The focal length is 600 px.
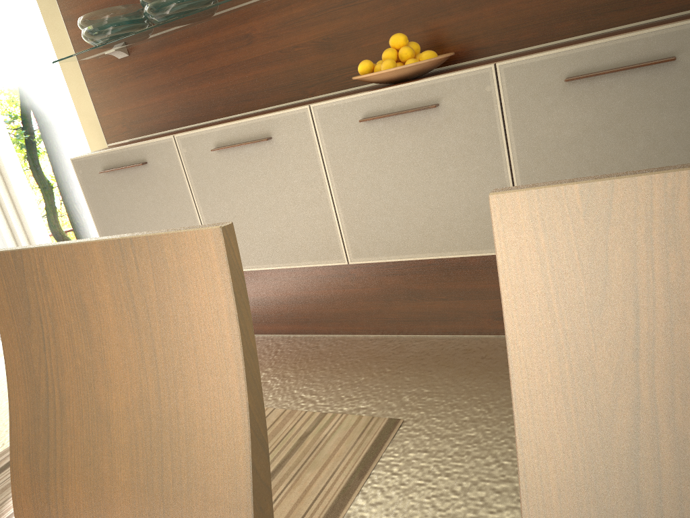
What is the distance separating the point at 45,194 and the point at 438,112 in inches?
106

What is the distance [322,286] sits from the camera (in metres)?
2.66

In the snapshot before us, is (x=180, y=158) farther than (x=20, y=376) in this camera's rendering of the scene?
Yes

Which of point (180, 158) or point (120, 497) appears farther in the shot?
point (180, 158)

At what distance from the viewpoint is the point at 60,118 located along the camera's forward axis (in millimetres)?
3229

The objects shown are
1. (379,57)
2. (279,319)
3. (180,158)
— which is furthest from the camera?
(279,319)

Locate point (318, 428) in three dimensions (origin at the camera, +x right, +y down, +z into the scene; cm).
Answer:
(-9, 58, 203)

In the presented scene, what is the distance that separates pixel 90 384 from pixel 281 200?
5.18ft

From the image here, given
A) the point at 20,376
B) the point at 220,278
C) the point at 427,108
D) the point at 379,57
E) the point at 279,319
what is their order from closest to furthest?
the point at 220,278, the point at 20,376, the point at 427,108, the point at 379,57, the point at 279,319

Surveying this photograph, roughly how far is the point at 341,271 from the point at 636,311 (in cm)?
222

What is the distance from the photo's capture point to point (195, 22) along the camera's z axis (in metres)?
2.36

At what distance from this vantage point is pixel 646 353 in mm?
369

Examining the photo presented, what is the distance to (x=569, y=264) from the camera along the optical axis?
0.38 meters

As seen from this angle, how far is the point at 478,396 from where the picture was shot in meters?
2.00

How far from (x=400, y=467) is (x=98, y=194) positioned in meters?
1.72

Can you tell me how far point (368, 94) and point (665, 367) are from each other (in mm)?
1611

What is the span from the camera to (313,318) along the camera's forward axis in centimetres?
275

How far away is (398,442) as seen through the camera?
6.12 ft

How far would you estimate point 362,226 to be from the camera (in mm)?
2049

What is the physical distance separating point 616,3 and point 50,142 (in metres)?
2.90

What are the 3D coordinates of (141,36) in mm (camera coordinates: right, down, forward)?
(-806, -881, 2363)

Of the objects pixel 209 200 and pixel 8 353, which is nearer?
pixel 8 353

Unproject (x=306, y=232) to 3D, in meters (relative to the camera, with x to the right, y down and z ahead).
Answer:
(-0.14, -0.10, 2.16)
